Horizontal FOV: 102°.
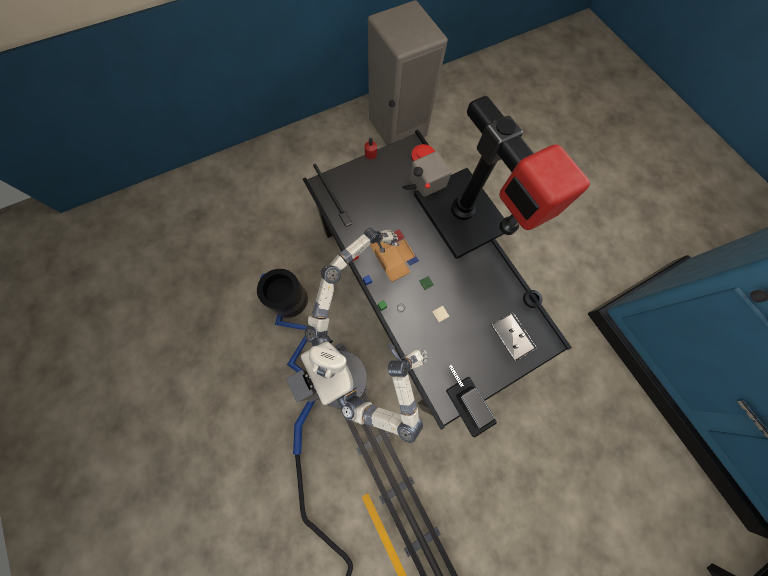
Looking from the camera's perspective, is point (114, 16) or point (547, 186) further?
point (114, 16)

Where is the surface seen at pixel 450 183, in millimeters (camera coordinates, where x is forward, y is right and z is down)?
(2419, 517, -812)

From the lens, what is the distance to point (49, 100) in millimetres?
2392

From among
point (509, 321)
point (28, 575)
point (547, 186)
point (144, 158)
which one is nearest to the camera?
point (547, 186)

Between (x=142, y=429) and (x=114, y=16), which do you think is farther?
(x=142, y=429)

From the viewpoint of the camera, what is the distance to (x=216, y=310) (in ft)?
9.759

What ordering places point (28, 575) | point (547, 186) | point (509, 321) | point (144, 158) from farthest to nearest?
point (144, 158) > point (28, 575) > point (509, 321) > point (547, 186)

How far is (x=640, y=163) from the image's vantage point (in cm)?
367.0

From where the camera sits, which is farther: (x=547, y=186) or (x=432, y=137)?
(x=432, y=137)

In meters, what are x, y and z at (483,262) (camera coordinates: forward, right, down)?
(2.287, 0.731, -0.187)

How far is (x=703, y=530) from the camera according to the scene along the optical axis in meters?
2.584

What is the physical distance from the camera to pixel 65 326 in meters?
2.879

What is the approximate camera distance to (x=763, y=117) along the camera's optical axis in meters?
3.450

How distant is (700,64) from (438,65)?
3.451m

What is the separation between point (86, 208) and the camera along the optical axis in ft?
10.623

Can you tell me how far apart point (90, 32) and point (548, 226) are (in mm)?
4178

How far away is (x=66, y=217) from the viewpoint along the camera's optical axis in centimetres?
320.0

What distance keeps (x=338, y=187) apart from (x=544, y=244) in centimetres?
226.4

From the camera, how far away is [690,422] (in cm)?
266.0

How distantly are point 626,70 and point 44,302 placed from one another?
23.523ft

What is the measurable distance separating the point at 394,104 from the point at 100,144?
2.707 meters

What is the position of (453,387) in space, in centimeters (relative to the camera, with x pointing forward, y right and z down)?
(198.2, 44.2, 63.3)

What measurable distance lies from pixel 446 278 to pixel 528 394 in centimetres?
149.3
